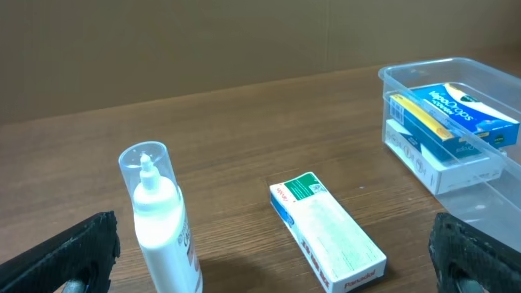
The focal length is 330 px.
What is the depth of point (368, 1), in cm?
62.5
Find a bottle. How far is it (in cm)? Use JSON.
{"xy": [160, 223], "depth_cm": 19.8}
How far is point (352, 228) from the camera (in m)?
0.275
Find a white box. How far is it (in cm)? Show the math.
Pixel: (327, 232)
Opposite edges: (300, 247), (350, 216)
Span in pixels = √((350 - 300)² + (247 - 216)²) = 59 px
Physical span ≈ 5.2 cm
Distance = focal length × physical span / span in pixels = 330 × 5.2 / 59 = 29.1 cm
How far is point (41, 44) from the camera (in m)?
0.515
